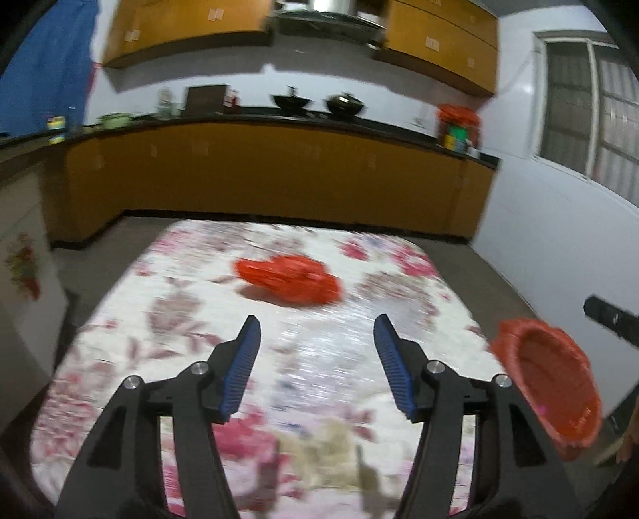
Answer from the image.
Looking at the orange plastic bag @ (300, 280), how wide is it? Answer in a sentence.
The width across the orange plastic bag @ (300, 280) works out to 5.9 centimeters.
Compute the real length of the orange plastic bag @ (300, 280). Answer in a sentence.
Based on the photo, the length of the orange plastic bag @ (300, 280) is estimated at 12.2 centimeters.
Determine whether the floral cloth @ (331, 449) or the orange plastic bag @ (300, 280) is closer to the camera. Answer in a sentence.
Comparing the floral cloth @ (331, 449) and the orange plastic bag @ (300, 280), the smaller distance from the camera belongs to the floral cloth.
